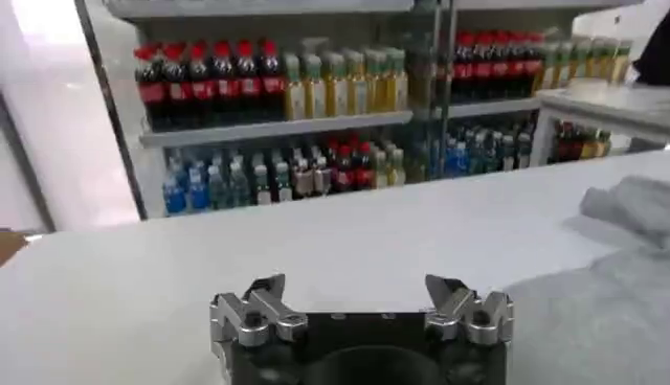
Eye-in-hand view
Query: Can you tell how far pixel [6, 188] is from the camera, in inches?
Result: The camera is 62.2 inches from pixel [6, 188].
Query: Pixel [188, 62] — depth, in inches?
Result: I'd estimate 40.7 inches.
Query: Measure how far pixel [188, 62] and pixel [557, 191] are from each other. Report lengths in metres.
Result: It's about 1.019 metres.
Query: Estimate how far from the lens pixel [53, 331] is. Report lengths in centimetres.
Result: I'd estimate 25.3 centimetres.
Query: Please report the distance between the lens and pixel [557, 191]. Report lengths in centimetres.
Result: Maybe 43.7 centimetres.
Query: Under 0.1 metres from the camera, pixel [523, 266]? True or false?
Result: False.
